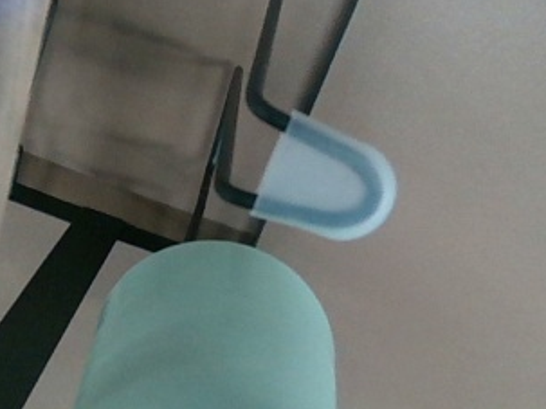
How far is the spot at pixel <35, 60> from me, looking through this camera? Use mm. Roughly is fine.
~102mm.
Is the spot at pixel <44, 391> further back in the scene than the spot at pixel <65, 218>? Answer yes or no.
Yes.
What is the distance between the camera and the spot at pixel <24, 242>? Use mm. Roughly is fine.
~306mm.
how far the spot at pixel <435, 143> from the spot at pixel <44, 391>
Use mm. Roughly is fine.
~229mm.
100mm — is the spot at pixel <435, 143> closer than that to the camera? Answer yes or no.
No.
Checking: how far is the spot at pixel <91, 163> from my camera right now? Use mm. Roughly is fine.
~296mm.
